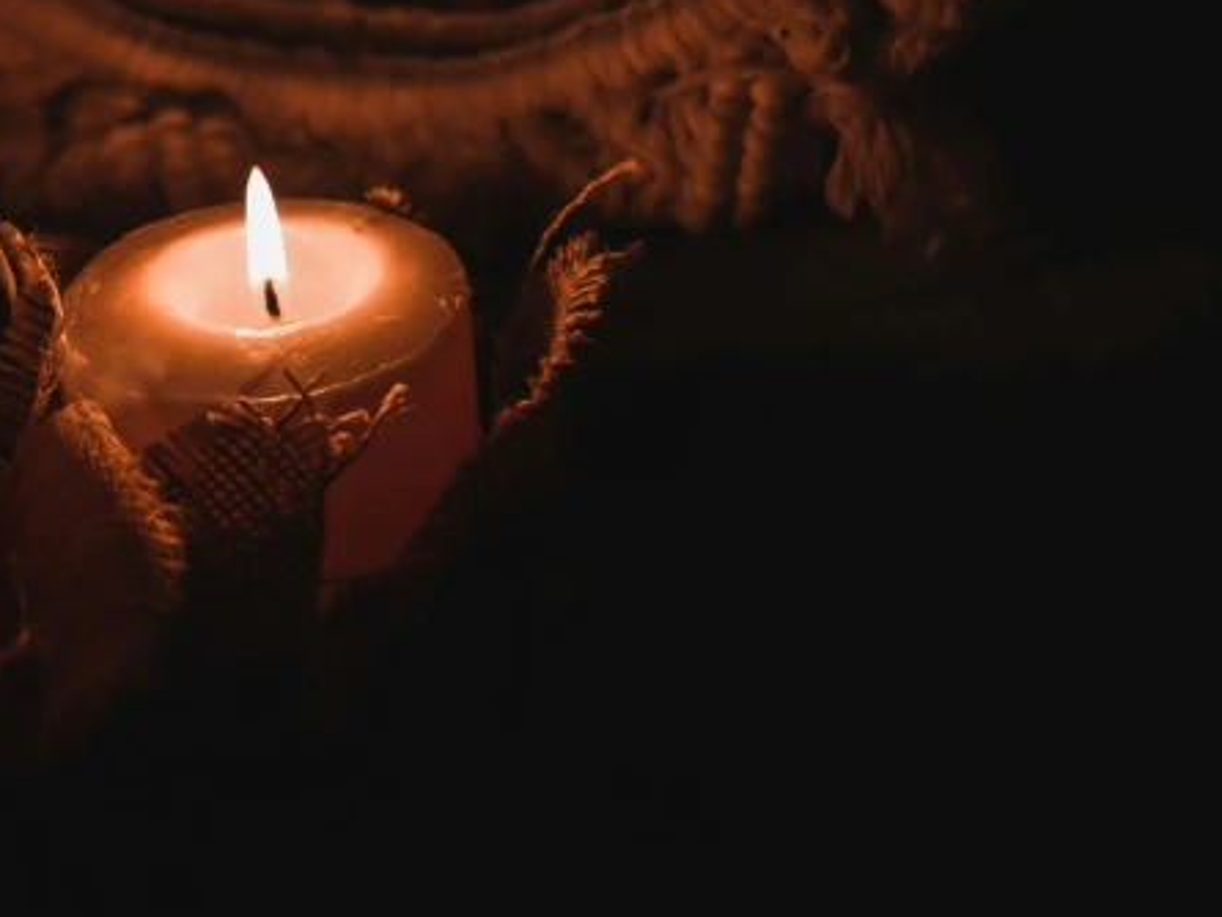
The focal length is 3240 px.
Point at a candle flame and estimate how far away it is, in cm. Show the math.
Pixel: (262, 237)
Opposite edges: (256, 171), (270, 308)
Size in the image = √((270 - 256)² + (308 - 171)²) = 138 px
Physical size ≈ 2.5 cm
Depth = focal length · physical size / size in the image = 3240 · 2.5 / 138 = 58.7 cm
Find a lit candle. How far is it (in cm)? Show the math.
Pixel: (289, 341)
Opposite edges: (86, 270), (476, 418)
Size in the image = √((476 - 86)² + (418 - 270)²) = 417 px
Physical size ≈ 7.3 cm
Depth = focal length · physical size / size in the image = 3240 · 7.3 / 417 = 56.7 cm
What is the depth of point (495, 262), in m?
0.65
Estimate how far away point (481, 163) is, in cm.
64.2
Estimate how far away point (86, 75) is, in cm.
66.8
